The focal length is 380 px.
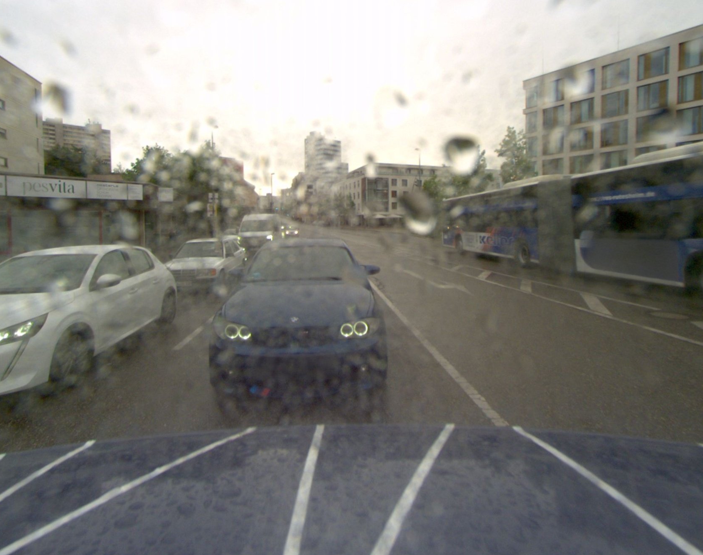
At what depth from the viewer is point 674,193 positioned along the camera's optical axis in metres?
7.79

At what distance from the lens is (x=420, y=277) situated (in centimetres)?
1257

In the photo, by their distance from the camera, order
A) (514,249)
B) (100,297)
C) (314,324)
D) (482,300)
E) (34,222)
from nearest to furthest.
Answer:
(314,324), (100,297), (482,300), (514,249), (34,222)

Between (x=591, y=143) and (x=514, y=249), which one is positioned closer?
(x=514, y=249)

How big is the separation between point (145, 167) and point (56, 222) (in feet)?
84.3

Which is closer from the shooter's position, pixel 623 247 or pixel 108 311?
pixel 108 311

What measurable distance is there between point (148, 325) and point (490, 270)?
11550mm

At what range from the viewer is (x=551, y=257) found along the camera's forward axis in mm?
11758

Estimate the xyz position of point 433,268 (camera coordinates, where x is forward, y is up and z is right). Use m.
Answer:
(14.82, 0.42, 3.02)

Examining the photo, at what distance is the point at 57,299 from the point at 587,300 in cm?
936

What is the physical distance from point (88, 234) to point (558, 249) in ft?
66.3

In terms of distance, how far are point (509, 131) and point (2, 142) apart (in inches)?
1711

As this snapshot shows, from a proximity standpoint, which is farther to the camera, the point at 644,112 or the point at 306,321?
the point at 644,112

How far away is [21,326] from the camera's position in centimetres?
345

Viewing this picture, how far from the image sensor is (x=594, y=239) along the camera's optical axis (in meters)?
10.0

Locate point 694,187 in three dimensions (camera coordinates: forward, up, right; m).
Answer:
(7.45, 1.70, 6.26)

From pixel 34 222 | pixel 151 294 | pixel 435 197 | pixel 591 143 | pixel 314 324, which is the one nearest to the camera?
pixel 314 324

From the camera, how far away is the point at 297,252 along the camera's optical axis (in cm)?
519

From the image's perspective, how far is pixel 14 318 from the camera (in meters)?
3.63

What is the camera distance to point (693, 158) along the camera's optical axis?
7535mm

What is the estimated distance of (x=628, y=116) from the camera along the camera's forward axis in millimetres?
42440

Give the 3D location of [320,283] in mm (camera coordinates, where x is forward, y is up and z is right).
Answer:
(5404, -71, -464)

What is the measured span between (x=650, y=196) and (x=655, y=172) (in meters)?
0.49
